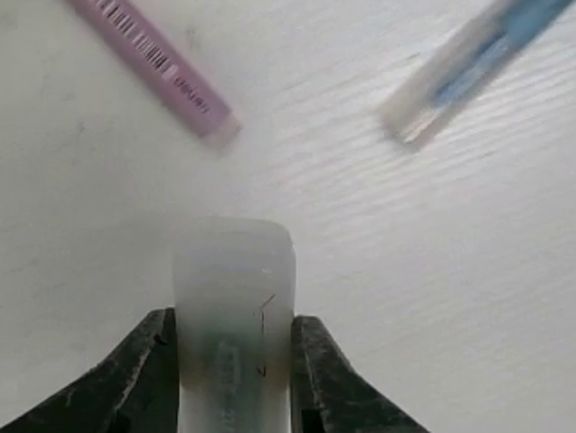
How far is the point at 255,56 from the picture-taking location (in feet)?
0.64

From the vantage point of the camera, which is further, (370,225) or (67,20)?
(370,225)

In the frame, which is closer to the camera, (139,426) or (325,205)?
(139,426)

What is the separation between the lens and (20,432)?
8.2 centimetres

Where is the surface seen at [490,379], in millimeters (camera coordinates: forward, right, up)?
(233, 67, -54)

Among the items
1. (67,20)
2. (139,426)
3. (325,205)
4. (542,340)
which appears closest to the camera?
(139,426)

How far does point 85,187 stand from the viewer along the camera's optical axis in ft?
0.66

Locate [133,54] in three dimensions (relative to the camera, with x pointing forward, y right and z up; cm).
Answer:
(18.6, -4.1, 4.2)

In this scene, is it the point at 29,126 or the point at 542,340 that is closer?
the point at 29,126

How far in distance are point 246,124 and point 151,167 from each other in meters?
0.03

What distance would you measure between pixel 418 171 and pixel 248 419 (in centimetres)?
9.6

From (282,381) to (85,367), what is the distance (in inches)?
3.80

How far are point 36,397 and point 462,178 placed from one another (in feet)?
0.49

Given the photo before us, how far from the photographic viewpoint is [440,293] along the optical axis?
221 mm

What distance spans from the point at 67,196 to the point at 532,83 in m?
0.14

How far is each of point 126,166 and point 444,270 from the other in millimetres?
101

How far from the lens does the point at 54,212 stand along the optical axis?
0.20m

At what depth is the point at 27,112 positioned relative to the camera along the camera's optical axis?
0.631 ft

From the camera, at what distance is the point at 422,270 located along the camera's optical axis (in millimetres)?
218

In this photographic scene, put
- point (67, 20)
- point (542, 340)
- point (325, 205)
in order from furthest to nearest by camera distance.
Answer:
point (542, 340) > point (325, 205) > point (67, 20)

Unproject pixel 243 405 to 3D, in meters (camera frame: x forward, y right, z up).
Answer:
(0.144, -0.009, -0.039)

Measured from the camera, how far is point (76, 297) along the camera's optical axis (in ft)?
0.69

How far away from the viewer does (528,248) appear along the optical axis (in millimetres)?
220
